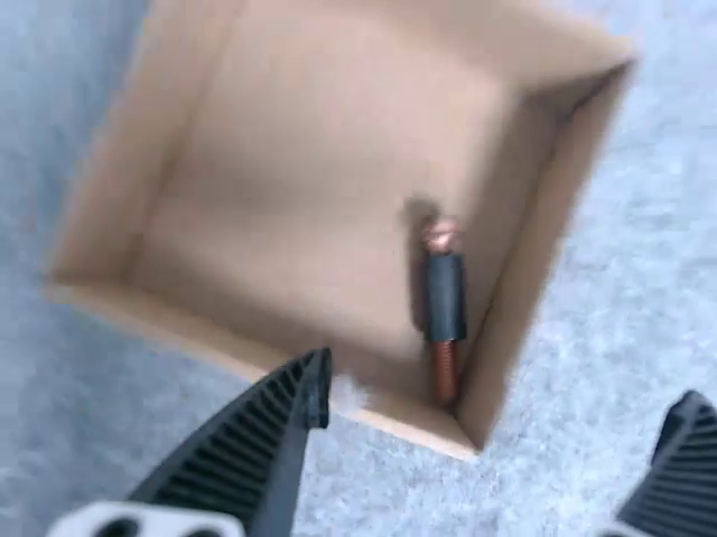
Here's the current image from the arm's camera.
Q: Quick check: how far is point (530, 510) from the cardboard box @ (539, 280) (cm)?
A: 10.8 cm
Q: Find the distance between point (243, 435) and the camera. [cm]
A: 9.2 cm
Q: How much larger is the depth of point (530, 510) than that of the cardboard box @ (539, 280) (cm)?
A: 3.9 cm
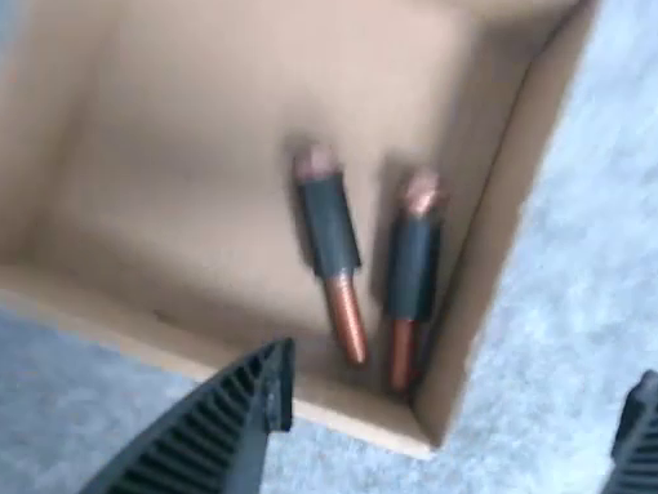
Q: Quick check: how far is the cardboard box @ (520, 185) from point (412, 476) (cm)?
A: 11.5 cm
Q: Find the distance between point (283, 385) and the camera. [cm]
A: 11.4 cm
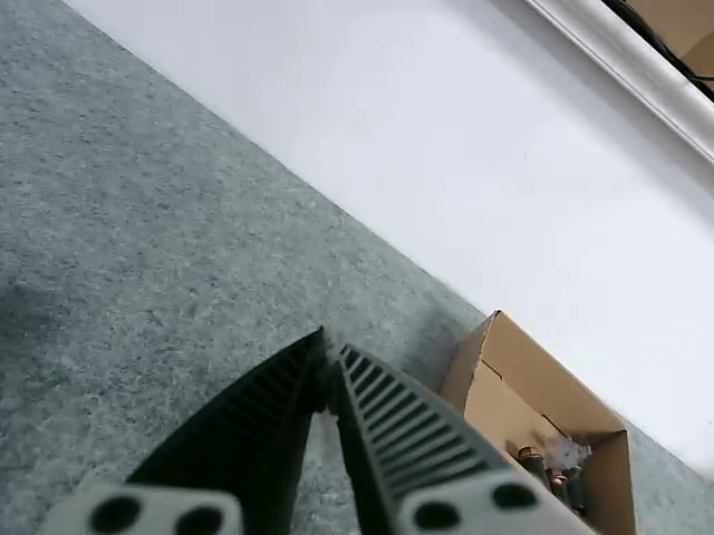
Q: Quick check: how far is the white wall @ (446, 146) from point (518, 66) (cm)?
A: 8.7 cm
Q: Find the distance between the cardboard box @ (503, 379) and the camera. [cm]
A: 46.2 cm
